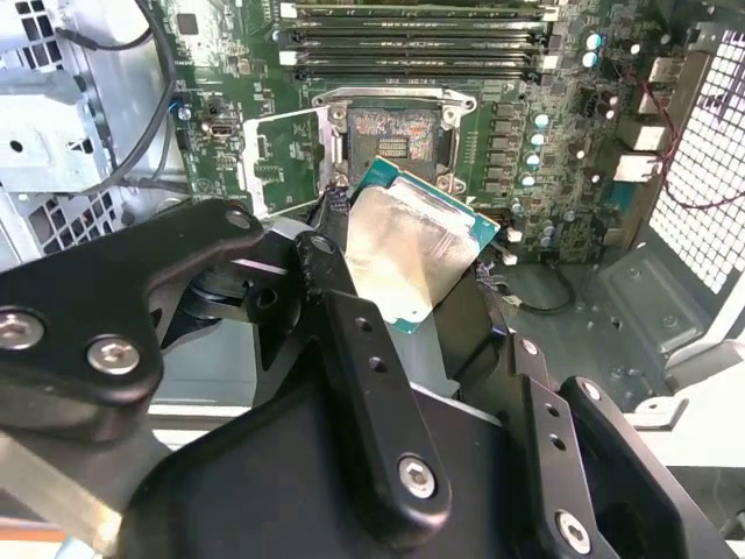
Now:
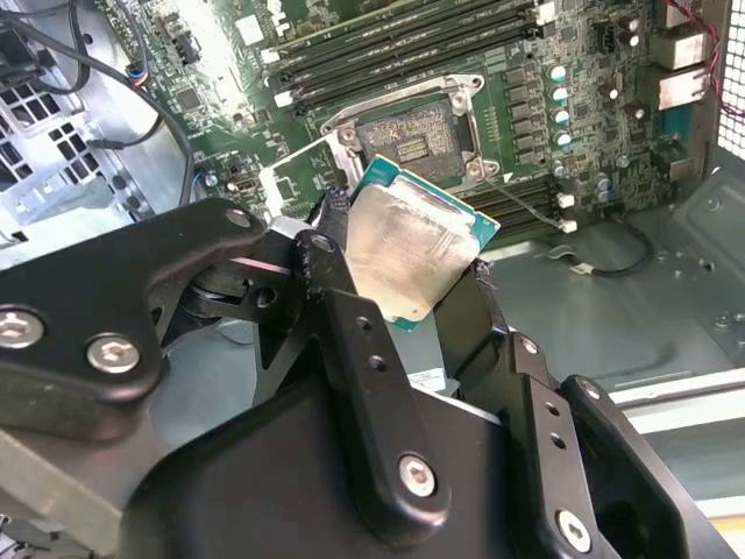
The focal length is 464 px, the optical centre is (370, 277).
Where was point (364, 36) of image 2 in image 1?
[383, 26]
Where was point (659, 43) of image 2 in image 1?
[627, 123]
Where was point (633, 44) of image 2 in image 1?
[608, 117]
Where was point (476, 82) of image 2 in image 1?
[469, 104]
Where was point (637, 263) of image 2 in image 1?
[559, 307]
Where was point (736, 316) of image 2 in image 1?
[629, 370]
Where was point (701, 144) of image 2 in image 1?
[635, 220]
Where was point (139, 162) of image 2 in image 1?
[109, 70]
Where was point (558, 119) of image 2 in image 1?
[528, 161]
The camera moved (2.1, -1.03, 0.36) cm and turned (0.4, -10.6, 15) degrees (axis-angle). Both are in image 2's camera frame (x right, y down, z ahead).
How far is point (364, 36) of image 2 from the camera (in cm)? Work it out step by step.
In image 1: (383, 26)
Lens distortion: small
Corrected for the turn = (383, 26) rotated by (-0.4, 10.6, -15) degrees = (403, 22)
Parallax in x = 403 − 364 = 39 px
Pixels from centre = 403 − 370 = 33 px
Depth = (focal length × move right − pixels from centre × move ahead) ÷ parallax = (464 × 2.1 − 33 × 0.36) ÷ 39 = (974.4 − 11.88) ÷ 39 = 962.52 ÷ 39 = 24.7 cm
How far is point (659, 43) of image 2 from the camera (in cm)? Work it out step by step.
In image 1: (627, 123)
Lens distortion: small
Corrected for the turn = (627, 123) rotated by (-0.4, 10.6, -15) degrees = (694, 27)
Parallax in x = 694 − 659 = 35 px
Pixels from centre = 694 − 370 = 324 px
Depth = (focal length × move right − pixels from centre × move ahead) ÷ parallax = (464 × 2.1 − 324 × 0.36) ÷ 35 = (974.4 − 116.64) ÷ 35 = 857.76 ÷ 35 = 24.5 cm
